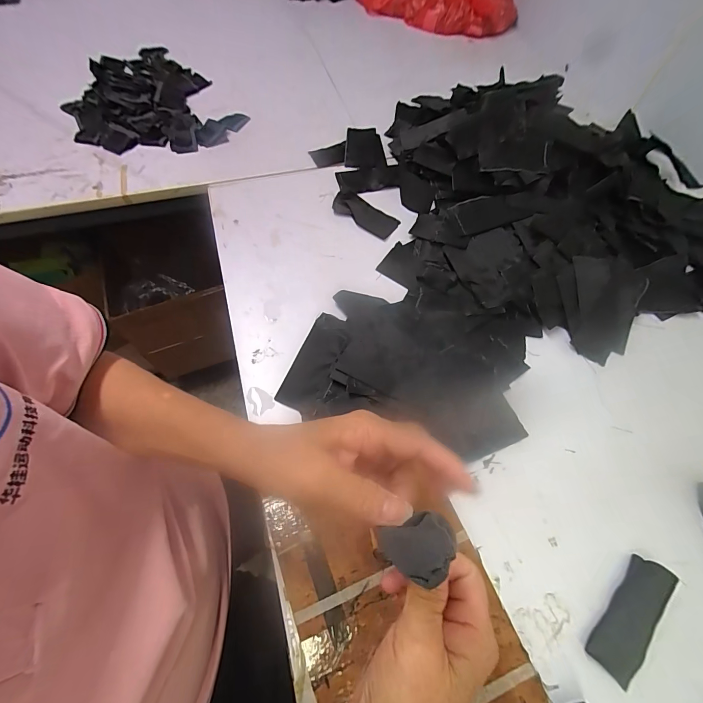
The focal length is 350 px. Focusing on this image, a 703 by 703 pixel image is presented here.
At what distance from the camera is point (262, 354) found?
1.458 feet

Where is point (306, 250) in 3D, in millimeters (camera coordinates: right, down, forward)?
(-69, -156, 536)

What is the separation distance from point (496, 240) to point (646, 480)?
0.348 metres

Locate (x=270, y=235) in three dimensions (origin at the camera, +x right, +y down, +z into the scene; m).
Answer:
(-0.130, -0.186, 0.554)

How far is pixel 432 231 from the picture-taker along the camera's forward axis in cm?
52.9

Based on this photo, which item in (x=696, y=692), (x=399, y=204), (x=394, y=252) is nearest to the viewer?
(x=696, y=692)

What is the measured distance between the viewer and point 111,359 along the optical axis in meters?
0.286

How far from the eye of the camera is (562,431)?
0.409 meters

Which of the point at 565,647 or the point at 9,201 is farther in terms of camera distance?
the point at 9,201

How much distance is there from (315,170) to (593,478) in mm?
638

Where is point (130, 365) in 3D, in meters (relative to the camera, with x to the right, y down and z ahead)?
(-0.183, 0.012, 0.286)

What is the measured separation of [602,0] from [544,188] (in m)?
0.584

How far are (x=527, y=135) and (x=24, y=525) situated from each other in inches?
29.57

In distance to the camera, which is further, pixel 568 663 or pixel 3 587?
pixel 568 663

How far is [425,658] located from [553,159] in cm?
69.8

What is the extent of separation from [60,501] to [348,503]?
16.8 centimetres

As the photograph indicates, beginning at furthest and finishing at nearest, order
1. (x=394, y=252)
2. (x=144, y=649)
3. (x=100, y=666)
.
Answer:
1. (x=394, y=252)
2. (x=144, y=649)
3. (x=100, y=666)

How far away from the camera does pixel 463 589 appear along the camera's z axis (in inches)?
7.92

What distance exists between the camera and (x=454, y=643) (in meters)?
0.183

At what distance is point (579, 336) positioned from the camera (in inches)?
18.16

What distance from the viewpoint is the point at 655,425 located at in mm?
423

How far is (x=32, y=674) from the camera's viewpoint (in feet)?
0.552

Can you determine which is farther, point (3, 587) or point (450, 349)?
point (450, 349)
